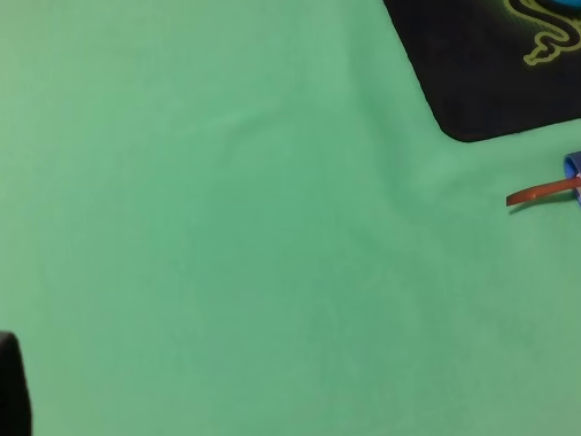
From the camera's viewpoint, the farther of the surface at [23, 57] and the surface at [348, 403] is the surface at [23, 57].
The camera is separated from the surface at [296, 412] by 35.0 centimeters.
Of the surface at [523, 243] and the surface at [486, 65], the one nearer the lens is the surface at [523, 243].
